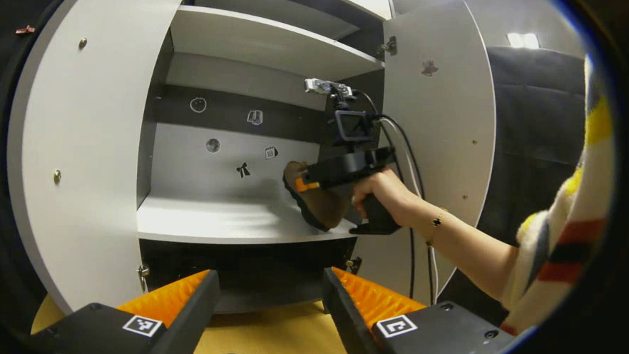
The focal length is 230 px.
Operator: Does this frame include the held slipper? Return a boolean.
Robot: True
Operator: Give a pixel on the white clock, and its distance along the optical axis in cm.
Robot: The camera can't see the white clock from here.
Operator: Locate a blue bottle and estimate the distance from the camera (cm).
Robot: I can't find the blue bottle in this picture.
